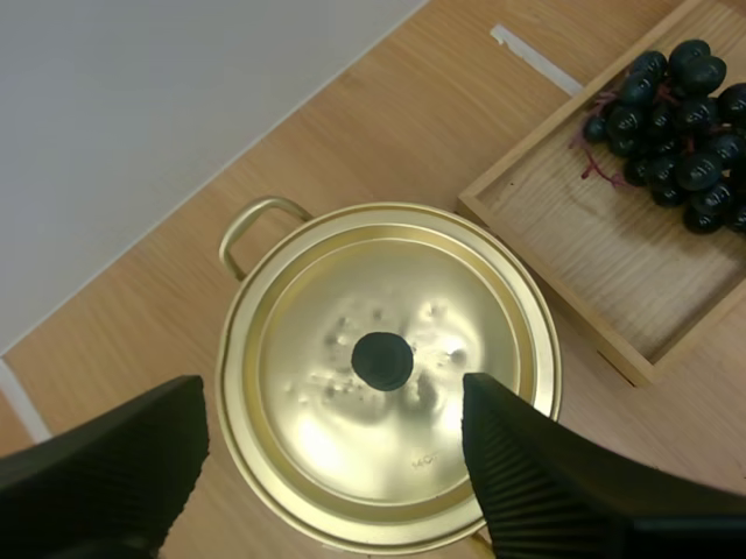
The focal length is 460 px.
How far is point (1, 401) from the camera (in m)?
0.321
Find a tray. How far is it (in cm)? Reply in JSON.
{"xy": [582, 246], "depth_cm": 29.4}
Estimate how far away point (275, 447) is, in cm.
22.4
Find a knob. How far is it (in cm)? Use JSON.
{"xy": [382, 360], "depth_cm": 20.0}
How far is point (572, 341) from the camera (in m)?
0.288
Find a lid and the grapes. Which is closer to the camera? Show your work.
Lid: at (465, 303), depth ≈ 23.1 cm
Grapes: at (675, 105), depth ≈ 26.2 cm
Comparison: 23.1 < 26.2
Closer: lid
